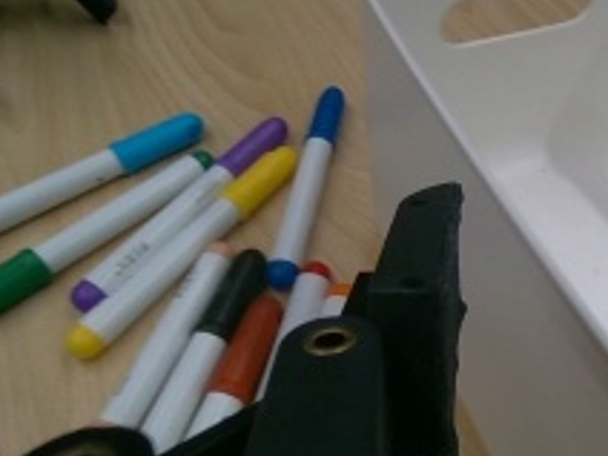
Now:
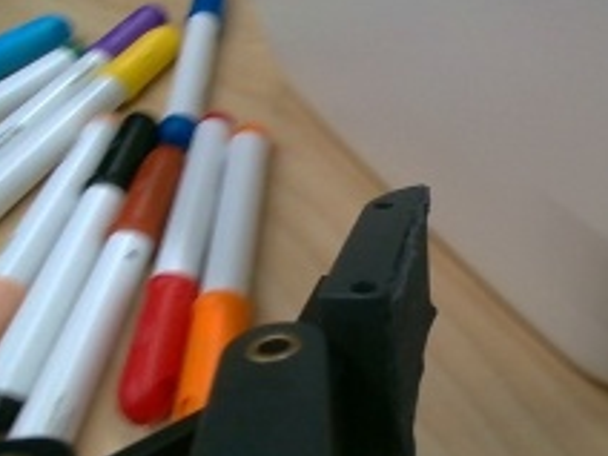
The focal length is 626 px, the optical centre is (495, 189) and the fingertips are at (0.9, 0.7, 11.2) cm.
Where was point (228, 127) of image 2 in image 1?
[325, 283]
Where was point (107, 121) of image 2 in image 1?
[222, 255]
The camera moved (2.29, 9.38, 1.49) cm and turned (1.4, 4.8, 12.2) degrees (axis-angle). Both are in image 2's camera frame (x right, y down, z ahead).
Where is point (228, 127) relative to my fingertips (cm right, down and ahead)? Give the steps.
In image 1: (325, 283)
Lens distortion: small
Without the rotation = (325, 283) rotated by (-1.4, -4.8, -12.2) degrees = (293, 342)
Parallax in y = 342 − 127 = 215 px
Pixels from centre = 342 − 189 = 153 px
Depth = (focal length × move down − pixels from centre × move ahead) ÷ parallax = (626 × 9.38 − 153 × 1.49) ÷ 215 = (5871.88 − 227.97) ÷ 215 = 5643.91 ÷ 215 = 26.3 cm
Right of the camera = (x − centre x) × depth ÷ focal length = (228 − 495) × 26.3 ÷ 626 = -11.2 cm
Down from the camera = (y − centre y) × depth ÷ focal length = (127 − 189) × 26.3 ÷ 626 = -2.6 cm
From the fingertips = (right, down, depth) − fingertips = (-11.2, -2.6, 26.3) − (0.9, 0.7, 11.2) = (-12.1, -3.3, 15.1) cm
Is that point where the fingertips would close? no
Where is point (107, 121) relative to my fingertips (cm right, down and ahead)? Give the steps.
In image 1: (222, 255)
Lens distortion: small
Without the rotation = (222, 255) rotated by (-1.4, -4.8, -12.2) degrees = (179, 338)
Parallax in y = 338 − 121 = 217 px
Pixels from centre = 338 − 189 = 149 px
Depth = (focal length × move down − pixels from centre × move ahead) ÷ parallax = (626 × 9.38 − 149 × 1.49) ÷ 217 = (5871.88 − 222.01) ÷ 217 = 5649.87 ÷ 217 = 26.0 cm
Right of the camera ≈ -16.3 cm
Down from the camera ≈ -2.8 cm
From the fingertips = (right, down, depth) − fingertips = (-16.3, -2.8, 26.0) − (0.9, 0.7, 11.2) = (-17.2, -3.5, 14.8) cm
Is that point where the fingertips would close? no
